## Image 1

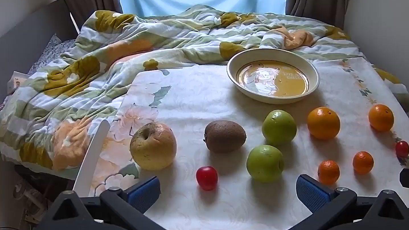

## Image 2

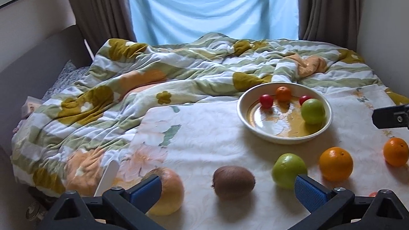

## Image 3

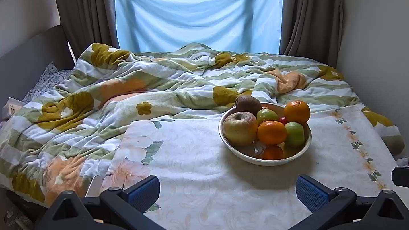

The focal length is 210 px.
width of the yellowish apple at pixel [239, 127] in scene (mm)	70
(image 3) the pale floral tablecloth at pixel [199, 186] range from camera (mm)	360
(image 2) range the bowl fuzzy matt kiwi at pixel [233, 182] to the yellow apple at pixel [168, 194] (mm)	91
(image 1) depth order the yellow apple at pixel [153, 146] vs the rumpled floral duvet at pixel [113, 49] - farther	rumpled floral duvet
